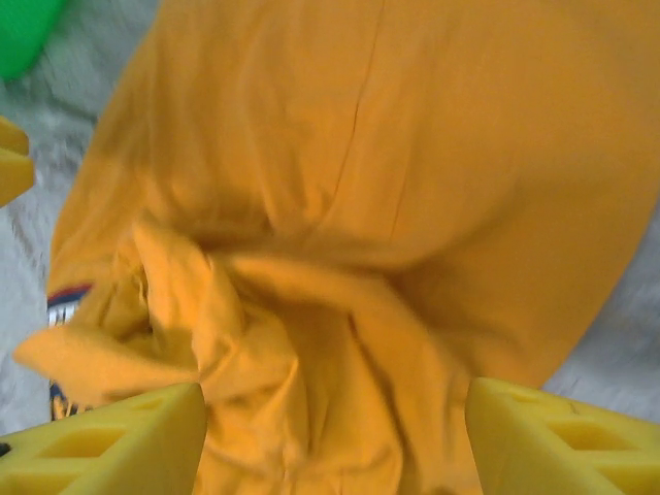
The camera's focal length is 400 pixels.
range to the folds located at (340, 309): 0.238 m
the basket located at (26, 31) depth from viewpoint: 0.410 m
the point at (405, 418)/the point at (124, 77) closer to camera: the point at (405, 418)
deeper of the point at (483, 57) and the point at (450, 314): the point at (483, 57)
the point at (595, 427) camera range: 0.070 m
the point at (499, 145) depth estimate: 0.257 m
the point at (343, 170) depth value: 0.285 m
